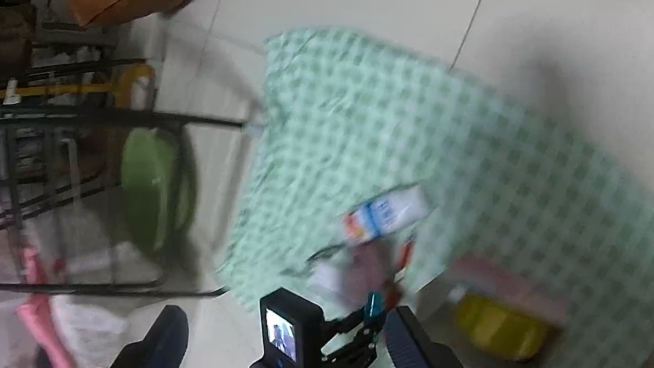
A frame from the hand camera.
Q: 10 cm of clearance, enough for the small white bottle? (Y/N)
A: Y
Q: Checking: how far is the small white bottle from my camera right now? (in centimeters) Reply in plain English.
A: The range from the camera to the small white bottle is 38.3 cm.
